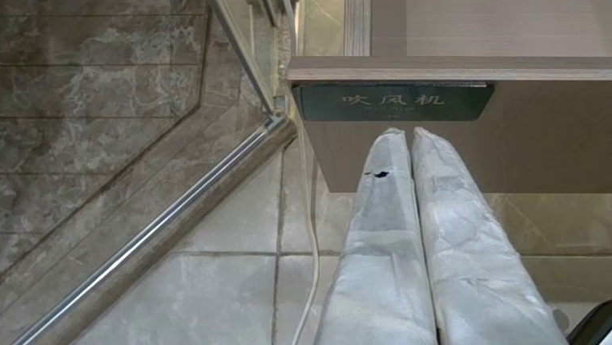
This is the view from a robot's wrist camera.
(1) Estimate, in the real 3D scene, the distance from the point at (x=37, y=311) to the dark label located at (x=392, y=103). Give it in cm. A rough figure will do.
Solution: 56 cm
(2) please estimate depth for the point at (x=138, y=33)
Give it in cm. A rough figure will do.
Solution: 72 cm
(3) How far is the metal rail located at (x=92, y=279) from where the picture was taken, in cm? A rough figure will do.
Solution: 63 cm
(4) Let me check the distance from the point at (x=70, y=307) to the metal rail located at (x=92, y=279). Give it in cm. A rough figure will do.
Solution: 4 cm
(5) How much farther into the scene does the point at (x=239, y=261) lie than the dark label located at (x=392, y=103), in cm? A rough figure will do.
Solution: 39 cm
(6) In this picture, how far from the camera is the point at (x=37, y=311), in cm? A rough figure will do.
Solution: 63 cm
